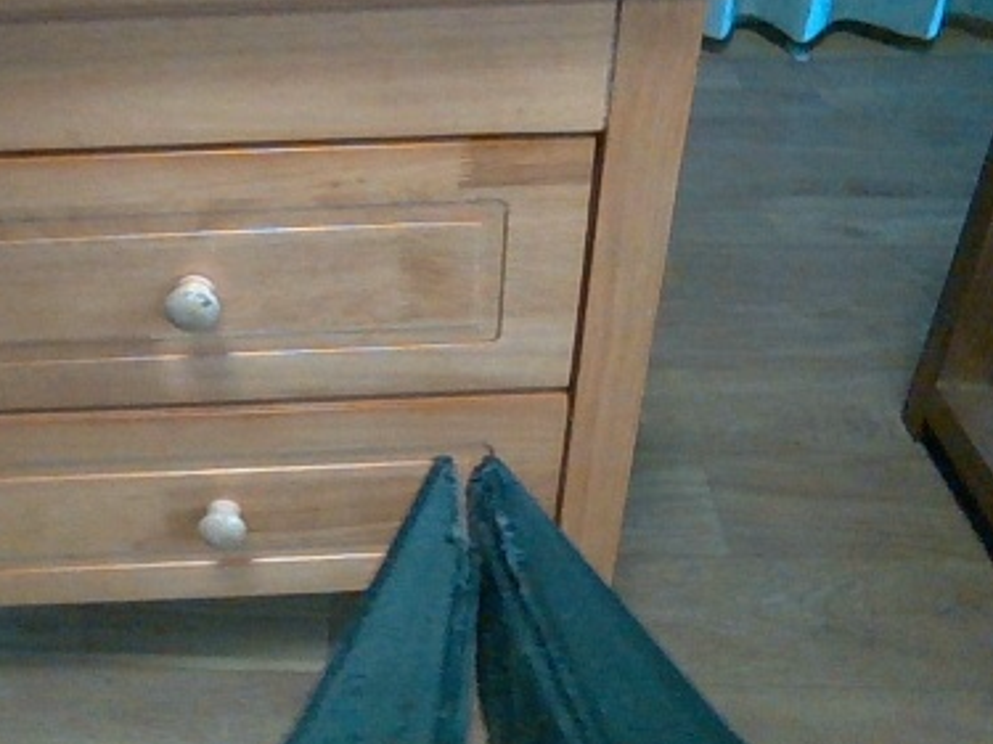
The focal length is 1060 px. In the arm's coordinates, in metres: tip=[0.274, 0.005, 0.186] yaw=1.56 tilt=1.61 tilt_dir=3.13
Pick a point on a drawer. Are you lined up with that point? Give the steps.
Drawer: at (191, 274)
Going straight down, the gripper lands: below the image
Offset right in the image ≈ -0.093 m
Offset up in the image ≈ 0.352 m
Image right, in the arm's axes = (cos(yaw), sin(yaw)) = (cos(1.56), sin(1.56)) = (0.011, 1.000)
Image up, in the arm's axes = (-sin(yaw), cos(yaw)) = (-1.000, 0.011)
Move = offset right · image right + offset up · image up = -0.093 · (0.011, 1.000) + 0.352 · (-1.000, 0.011) = (-0.353, -0.089) m
New position = tip + move = (0.274, 0.005) + (-0.353, -0.089) = (-0.079, -0.084) m
Distance to move = √((-0.353)² + (-0.089)²) = 0.364 m
Lined up (within 0.02 m)? 0.364 ≥ 0.02, so no
